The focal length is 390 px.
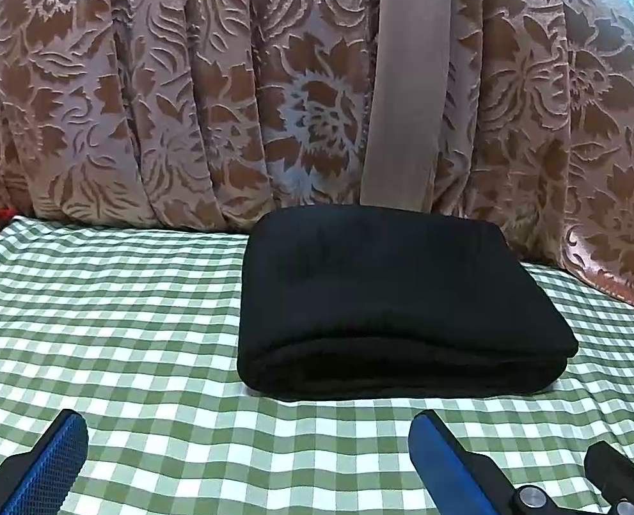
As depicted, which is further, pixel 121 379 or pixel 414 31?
pixel 414 31

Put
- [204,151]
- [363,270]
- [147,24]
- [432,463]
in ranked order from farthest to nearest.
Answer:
1. [204,151]
2. [147,24]
3. [363,270]
4. [432,463]

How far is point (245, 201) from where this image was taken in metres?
0.51

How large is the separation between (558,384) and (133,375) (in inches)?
14.90

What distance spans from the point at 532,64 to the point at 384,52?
18.4cm

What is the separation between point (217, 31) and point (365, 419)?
0.41 m

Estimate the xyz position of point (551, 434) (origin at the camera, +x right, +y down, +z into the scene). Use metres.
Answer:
(0.198, 0.133, 0.256)

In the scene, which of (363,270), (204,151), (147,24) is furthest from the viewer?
(204,151)

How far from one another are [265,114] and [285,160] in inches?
2.50

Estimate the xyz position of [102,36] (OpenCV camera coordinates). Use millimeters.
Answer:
(-244, -284, 377)

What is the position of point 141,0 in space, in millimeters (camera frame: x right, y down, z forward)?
(-188, -314, 361)

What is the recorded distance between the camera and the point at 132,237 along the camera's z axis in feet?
1.65

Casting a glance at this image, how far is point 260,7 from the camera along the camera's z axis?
1.223 feet

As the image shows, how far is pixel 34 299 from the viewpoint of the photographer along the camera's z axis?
35.9 centimetres

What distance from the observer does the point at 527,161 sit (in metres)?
0.46

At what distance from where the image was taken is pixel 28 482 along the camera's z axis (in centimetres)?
5.6

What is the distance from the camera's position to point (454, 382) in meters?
0.28

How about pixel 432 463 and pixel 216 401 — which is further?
pixel 216 401

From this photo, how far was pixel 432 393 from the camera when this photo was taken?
28.4 cm

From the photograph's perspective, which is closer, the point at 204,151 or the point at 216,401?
the point at 216,401

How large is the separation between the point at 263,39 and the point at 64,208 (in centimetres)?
37.7

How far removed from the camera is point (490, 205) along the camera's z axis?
527mm

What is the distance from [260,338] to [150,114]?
0.34m
